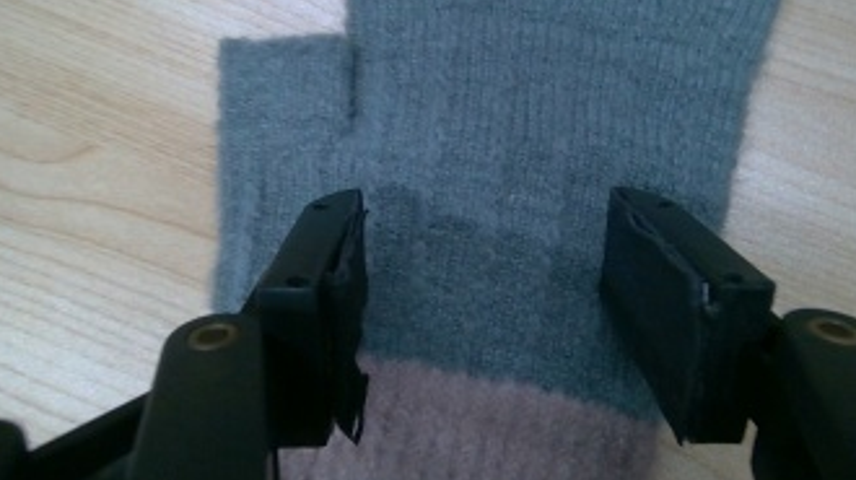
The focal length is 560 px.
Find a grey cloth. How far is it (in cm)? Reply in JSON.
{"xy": [533, 81], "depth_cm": 10.4}
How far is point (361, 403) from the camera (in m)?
0.12
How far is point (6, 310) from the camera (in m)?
0.13
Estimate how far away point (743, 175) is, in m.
0.12
